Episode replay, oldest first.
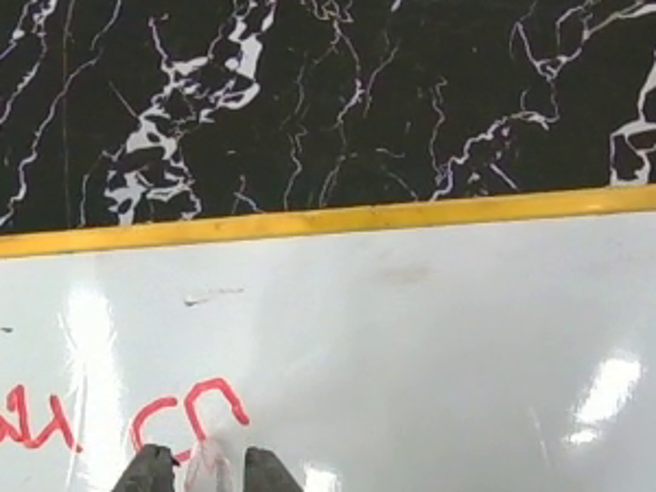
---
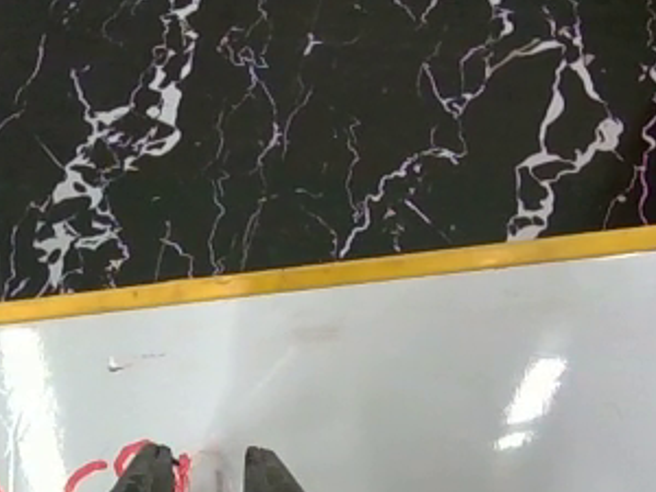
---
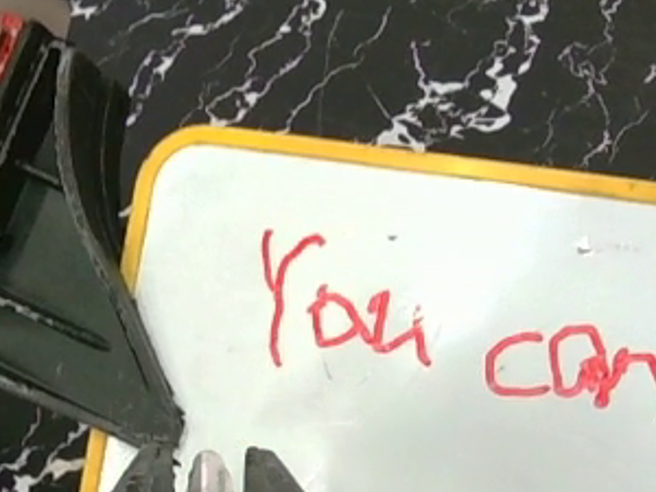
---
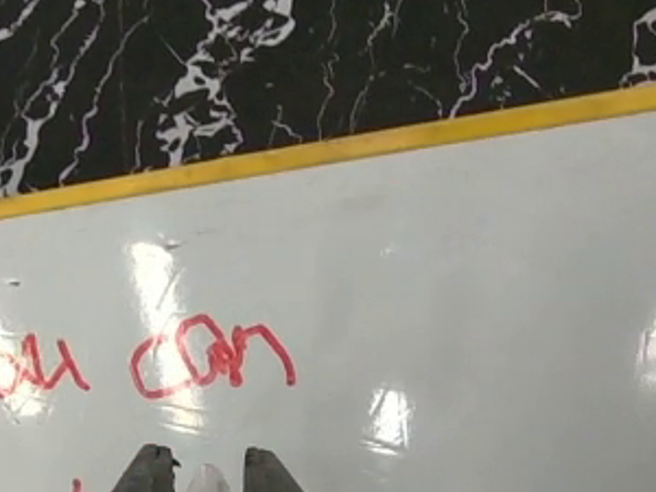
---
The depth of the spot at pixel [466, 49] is 43 cm.
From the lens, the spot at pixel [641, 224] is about 21 cm away.
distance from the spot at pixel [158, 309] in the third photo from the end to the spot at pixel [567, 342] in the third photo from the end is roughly 10 cm
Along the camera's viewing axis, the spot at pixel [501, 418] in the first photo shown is 21 cm out.
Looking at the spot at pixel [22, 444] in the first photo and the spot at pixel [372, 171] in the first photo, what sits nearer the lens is the spot at pixel [22, 444] in the first photo.
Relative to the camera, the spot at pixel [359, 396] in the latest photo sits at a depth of 22 cm.
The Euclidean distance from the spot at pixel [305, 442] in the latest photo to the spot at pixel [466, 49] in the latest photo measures 26 cm.
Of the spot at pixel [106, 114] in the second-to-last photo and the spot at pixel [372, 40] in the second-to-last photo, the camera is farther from the spot at pixel [372, 40] in the second-to-last photo.
